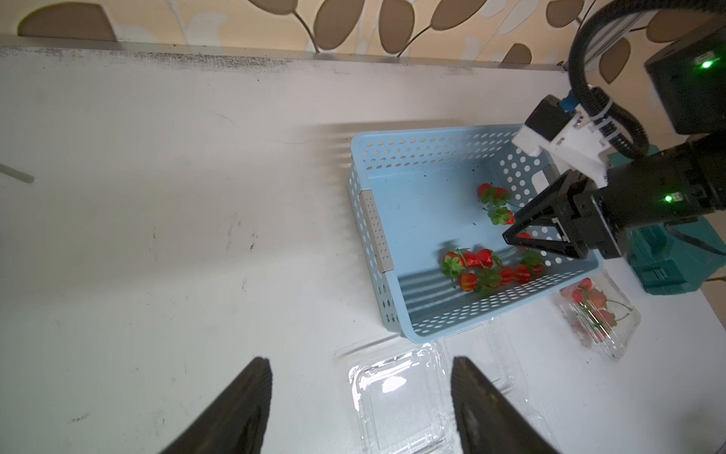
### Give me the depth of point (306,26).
About 401 millimeters

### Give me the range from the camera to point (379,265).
About 244 millimeters

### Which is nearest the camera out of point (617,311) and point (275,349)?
Point (275,349)

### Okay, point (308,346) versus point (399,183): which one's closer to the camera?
Point (308,346)

